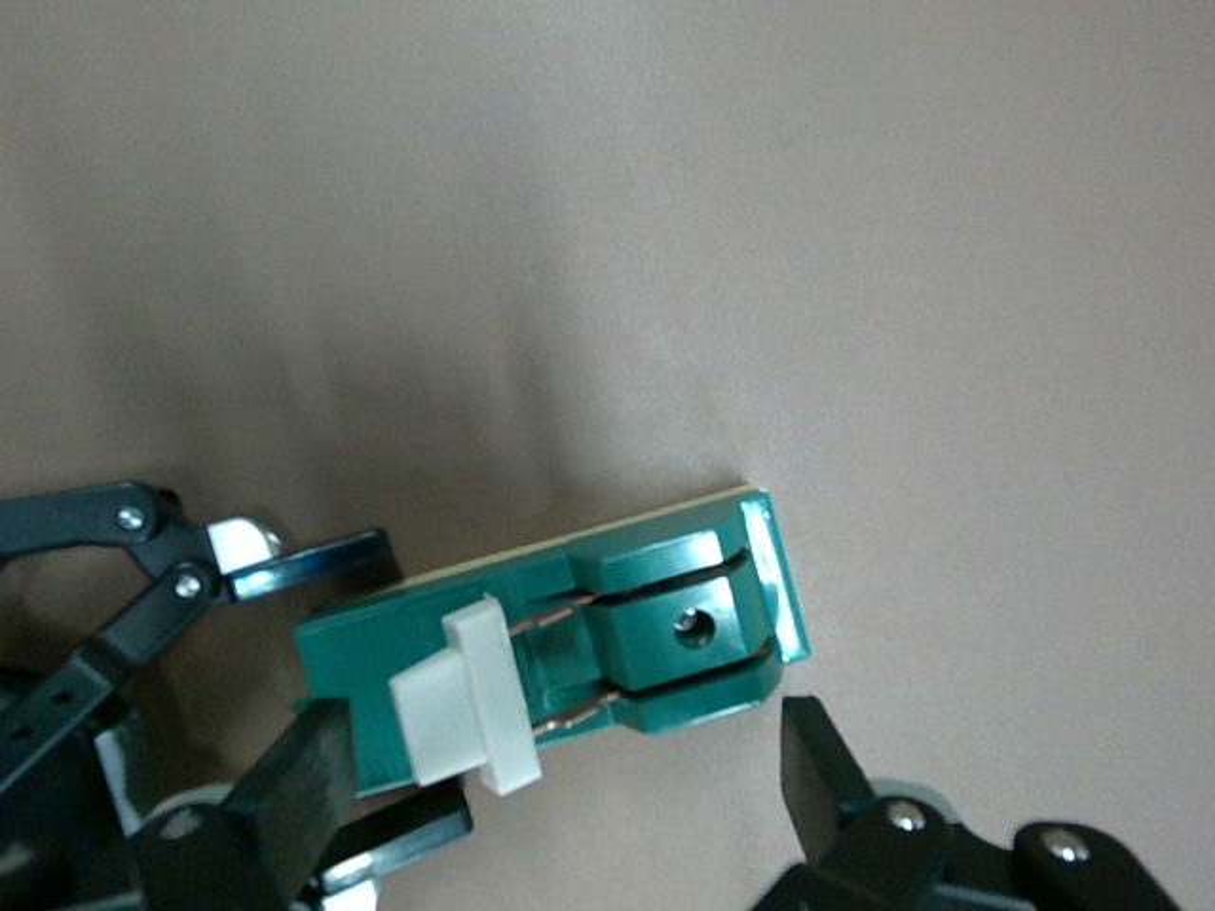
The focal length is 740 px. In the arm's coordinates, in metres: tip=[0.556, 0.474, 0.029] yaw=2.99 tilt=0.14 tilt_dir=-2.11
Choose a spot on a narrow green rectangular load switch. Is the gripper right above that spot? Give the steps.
Narrow green rectangular load switch: pixel (655, 621)
Spot straight below the gripper: (564, 725)
Offset right in the image ~ 0.020 m
Offset up in the image ~ 0.024 m
Image right, in the arm's axes = (cos(yaw), sin(yaw)) = (cos(2.99), sin(2.99)) = (-0.989, 0.151)
Image up, in the arm's axes = (-sin(yaw), cos(yaw)) = (-0.151, -0.989)
Move = offset right * image right + offset up * image up = 0.020 * (-0.989, 0.151) + 0.024 * (-0.151, -0.989) = (-0.023, -0.021) m
Goal = tip + move = (0.556, 0.474) + (-0.023, -0.021) = (0.533, 0.453) m
Distance to move = sqrt((-0.023)**2 + (-0.021)**2) = 0.031 m
Lined up (within 0.02 m)? 0.031 >= 0.02, so no
